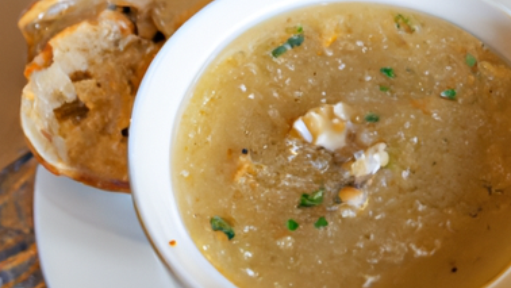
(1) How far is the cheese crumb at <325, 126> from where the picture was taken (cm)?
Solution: 35.2 centimetres
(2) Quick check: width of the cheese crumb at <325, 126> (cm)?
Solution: 1.9 centimetres
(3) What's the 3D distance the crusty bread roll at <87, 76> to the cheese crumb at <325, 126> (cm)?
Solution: 8.4 centimetres
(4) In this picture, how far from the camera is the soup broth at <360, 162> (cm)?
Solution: 34.5 centimetres
